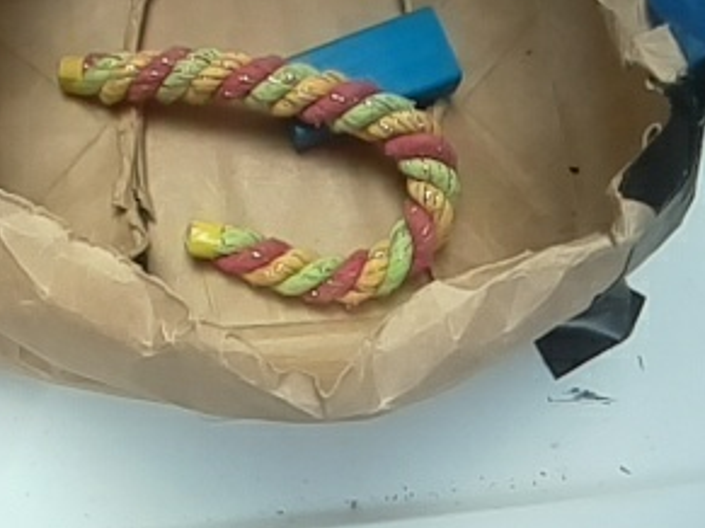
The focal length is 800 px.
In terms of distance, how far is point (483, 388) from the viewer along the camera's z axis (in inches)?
11.48

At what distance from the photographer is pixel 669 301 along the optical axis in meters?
0.31

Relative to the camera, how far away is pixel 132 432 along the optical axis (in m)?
0.27

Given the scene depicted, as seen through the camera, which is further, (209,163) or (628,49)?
(209,163)

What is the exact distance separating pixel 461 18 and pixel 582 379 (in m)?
0.14

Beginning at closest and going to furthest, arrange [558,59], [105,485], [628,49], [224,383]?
[224,383] < [628,49] < [105,485] < [558,59]

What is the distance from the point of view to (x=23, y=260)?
0.15 m

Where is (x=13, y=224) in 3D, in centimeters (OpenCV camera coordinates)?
(-6.6, -0.9, 15.3)

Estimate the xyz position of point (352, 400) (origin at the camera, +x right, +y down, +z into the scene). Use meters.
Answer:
(0.001, 0.026, 0.157)

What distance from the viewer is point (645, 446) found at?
0.30m

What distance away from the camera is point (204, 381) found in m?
0.16

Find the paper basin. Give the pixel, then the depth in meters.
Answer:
[129,316], 0.154 meters

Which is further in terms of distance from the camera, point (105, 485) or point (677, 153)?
point (105, 485)

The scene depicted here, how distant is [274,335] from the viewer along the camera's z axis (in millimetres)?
278

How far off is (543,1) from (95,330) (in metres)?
0.23

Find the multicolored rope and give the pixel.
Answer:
(430, 185)

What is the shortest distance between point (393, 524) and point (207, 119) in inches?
6.14

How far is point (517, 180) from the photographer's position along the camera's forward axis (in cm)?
30.7

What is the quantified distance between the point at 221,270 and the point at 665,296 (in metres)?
0.16

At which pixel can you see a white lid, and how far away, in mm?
(228, 488), 267 mm
